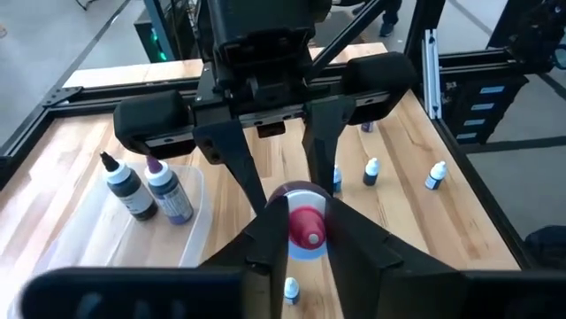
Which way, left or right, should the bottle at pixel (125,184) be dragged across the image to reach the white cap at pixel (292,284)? Right
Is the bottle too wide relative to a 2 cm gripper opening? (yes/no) Yes
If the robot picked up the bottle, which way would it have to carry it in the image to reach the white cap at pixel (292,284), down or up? Down
